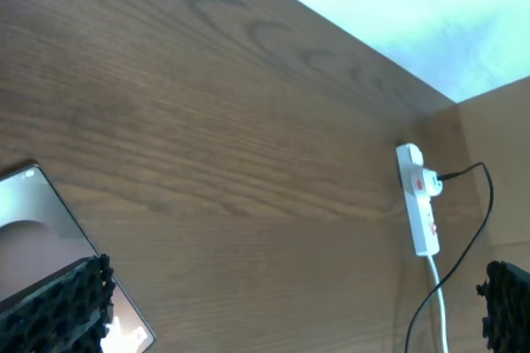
- What is the fingertip distance to the phone at (6, 235)? No need to be exact. Tell me briefly.
- Measured from the fingertips, the phone at (6, 235) is 25 centimeters away.
